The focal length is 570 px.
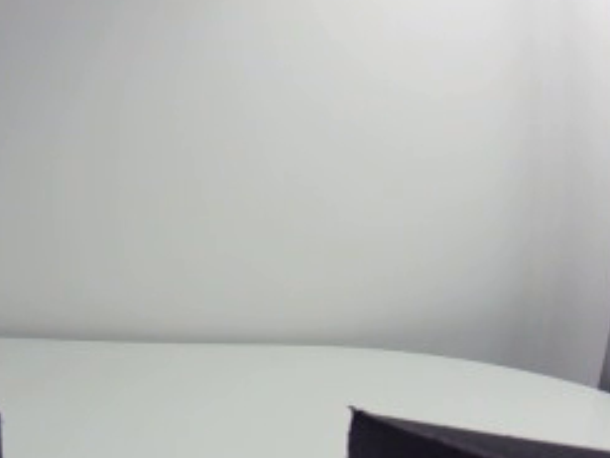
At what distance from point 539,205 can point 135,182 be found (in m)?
0.62

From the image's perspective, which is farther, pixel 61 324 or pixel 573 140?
pixel 573 140

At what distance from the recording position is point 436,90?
2.650 feet

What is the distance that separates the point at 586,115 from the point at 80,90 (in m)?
0.79

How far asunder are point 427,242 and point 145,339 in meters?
0.44

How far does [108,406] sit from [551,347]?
2.385 feet

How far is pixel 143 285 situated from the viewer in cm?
76.9

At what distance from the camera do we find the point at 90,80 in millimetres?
720

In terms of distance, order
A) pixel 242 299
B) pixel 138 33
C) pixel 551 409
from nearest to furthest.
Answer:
pixel 551 409
pixel 138 33
pixel 242 299

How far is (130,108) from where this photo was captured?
735mm

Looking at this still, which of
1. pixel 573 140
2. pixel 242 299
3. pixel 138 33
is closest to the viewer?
pixel 138 33

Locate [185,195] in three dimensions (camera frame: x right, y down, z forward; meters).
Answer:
(-0.162, -0.047, 0.764)

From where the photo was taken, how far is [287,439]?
0.50 meters

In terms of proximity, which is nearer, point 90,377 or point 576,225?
point 90,377

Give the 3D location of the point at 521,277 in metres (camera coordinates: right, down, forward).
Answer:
(0.354, 0.070, 0.871)

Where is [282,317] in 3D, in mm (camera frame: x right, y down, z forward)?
(-31, 126, 810)

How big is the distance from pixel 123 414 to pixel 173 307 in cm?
26.8

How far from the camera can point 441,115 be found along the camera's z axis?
814 mm

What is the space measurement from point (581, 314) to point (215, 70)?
28.21 inches

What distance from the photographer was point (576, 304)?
0.90 metres

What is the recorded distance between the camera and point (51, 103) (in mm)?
713

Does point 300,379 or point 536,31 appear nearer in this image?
point 300,379

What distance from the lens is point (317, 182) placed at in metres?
0.79
